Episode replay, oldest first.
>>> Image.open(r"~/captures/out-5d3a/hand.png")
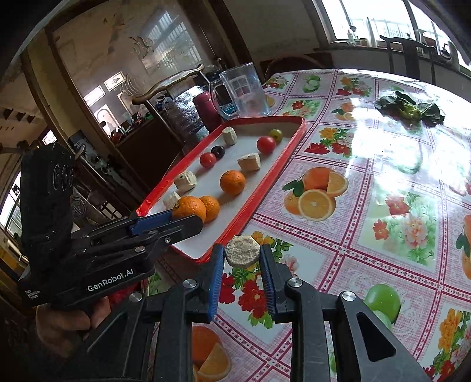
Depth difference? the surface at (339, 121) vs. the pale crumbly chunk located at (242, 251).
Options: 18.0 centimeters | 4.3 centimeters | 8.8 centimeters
18.0 centimeters

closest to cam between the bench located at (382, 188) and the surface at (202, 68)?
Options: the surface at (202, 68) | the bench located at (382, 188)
the bench located at (382, 188)

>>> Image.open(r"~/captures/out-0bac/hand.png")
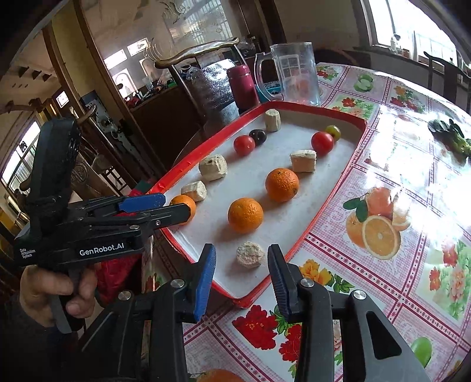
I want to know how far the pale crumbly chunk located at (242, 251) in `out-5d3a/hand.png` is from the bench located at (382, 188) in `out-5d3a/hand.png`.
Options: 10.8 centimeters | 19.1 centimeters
19.1 centimeters

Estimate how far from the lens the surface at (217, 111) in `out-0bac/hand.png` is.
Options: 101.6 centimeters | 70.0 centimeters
70.0 centimeters

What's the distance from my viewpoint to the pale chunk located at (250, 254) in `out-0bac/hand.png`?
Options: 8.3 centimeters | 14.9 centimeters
14.9 centimeters

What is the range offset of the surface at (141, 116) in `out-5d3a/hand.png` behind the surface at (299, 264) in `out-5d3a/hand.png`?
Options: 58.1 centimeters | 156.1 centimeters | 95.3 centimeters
95.3 centimeters

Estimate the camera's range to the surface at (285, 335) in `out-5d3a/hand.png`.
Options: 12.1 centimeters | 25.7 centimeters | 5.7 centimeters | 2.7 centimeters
12.1 centimeters

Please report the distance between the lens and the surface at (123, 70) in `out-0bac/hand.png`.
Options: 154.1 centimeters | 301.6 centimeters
301.6 centimeters

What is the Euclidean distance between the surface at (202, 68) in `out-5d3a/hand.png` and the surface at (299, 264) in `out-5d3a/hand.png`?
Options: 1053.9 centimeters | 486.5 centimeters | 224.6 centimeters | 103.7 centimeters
103.7 centimeters

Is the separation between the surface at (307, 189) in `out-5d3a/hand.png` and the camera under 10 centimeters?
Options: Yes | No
No

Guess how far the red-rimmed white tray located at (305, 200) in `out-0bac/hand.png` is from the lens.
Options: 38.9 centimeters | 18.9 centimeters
18.9 centimeters

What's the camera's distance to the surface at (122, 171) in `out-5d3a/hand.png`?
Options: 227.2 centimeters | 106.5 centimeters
106.5 centimeters

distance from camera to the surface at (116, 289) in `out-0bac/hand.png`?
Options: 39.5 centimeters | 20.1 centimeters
39.5 centimeters

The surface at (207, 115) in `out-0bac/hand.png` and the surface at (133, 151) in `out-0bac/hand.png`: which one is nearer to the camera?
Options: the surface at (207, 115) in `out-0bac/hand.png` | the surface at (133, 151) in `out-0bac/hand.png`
the surface at (207, 115) in `out-0bac/hand.png`

